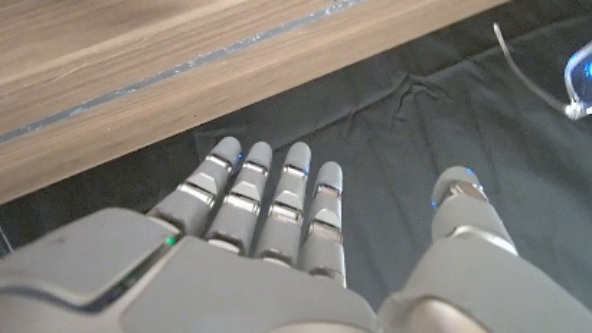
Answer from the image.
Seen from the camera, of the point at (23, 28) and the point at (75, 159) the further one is the point at (75, 159).
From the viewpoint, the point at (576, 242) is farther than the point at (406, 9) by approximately 0.214 m.
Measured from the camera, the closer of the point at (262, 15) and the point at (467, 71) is the point at (262, 15).
